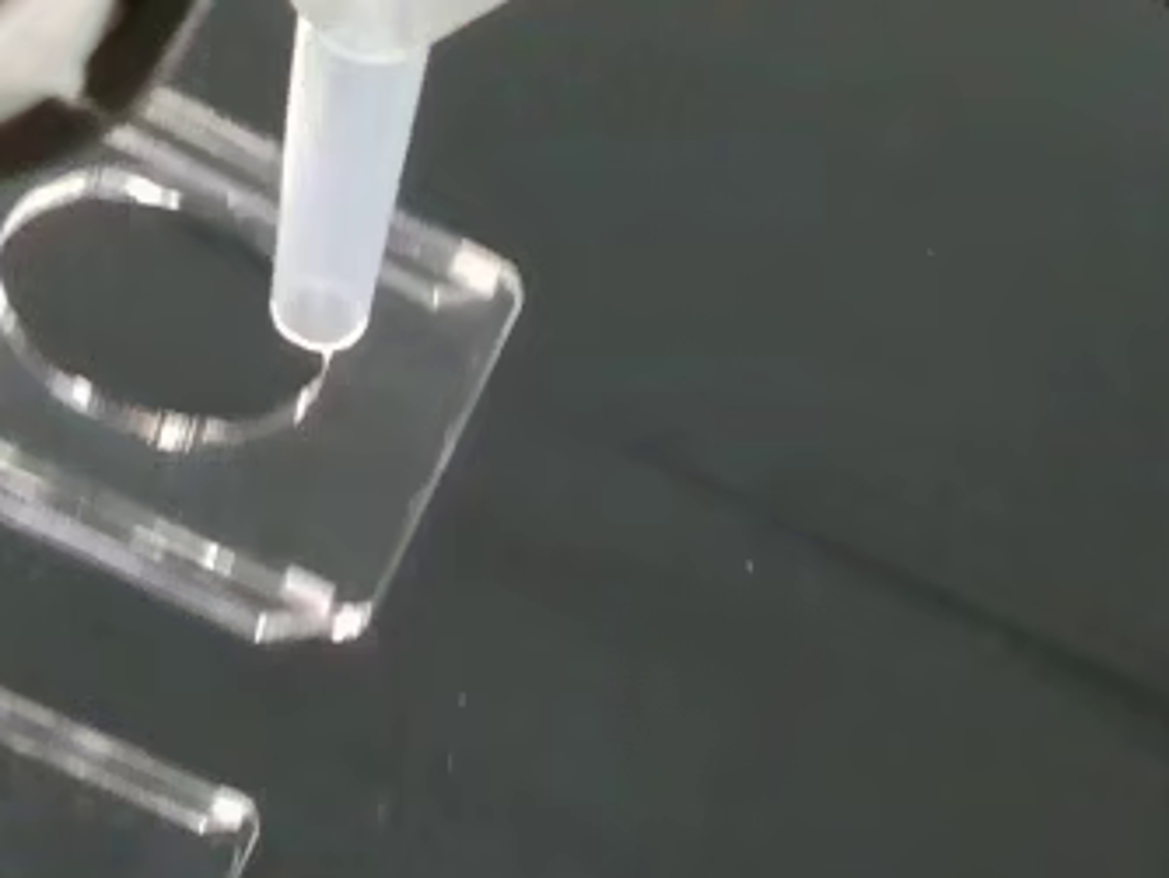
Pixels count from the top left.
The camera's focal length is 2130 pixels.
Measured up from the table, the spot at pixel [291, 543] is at 18.8 cm.
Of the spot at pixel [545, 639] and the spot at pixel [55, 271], the spot at pixel [55, 271] is higher.
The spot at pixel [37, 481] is 18.4 cm above the table.
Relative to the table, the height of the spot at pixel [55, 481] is 18.5 cm.
